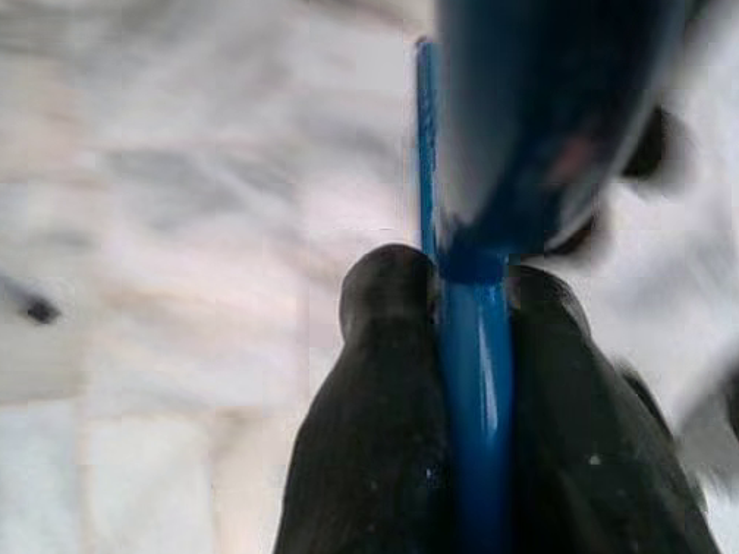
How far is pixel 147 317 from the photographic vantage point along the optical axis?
31.43 inches

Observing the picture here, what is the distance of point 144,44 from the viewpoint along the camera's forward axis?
87.3 cm

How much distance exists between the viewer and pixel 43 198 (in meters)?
0.831

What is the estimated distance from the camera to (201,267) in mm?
810

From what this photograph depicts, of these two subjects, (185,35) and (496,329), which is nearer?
(496,329)

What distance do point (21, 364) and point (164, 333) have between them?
0.615ft

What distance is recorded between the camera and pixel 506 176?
0.071m

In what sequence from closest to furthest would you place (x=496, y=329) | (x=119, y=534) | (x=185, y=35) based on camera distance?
(x=496, y=329), (x=119, y=534), (x=185, y=35)

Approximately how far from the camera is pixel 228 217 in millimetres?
822

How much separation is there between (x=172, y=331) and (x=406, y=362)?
77.2 cm

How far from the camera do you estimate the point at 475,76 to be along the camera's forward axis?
65mm

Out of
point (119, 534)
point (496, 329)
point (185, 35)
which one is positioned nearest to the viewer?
point (496, 329)

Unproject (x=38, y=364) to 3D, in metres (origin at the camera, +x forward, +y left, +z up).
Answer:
(0.792, 0.427, -0.112)

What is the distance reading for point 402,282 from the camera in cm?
8.3

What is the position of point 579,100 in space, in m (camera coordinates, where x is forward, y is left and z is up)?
(0.061, -0.023, 0.019)

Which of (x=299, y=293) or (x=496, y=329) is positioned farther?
(x=299, y=293)

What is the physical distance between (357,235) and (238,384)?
25.0 cm

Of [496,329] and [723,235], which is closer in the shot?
[496,329]

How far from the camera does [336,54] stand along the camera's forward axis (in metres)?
0.870

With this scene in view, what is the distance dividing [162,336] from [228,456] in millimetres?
180

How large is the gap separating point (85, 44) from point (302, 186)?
0.390 meters

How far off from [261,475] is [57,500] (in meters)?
0.239

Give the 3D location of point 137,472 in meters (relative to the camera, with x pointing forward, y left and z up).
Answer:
(0.733, 0.278, -0.235)
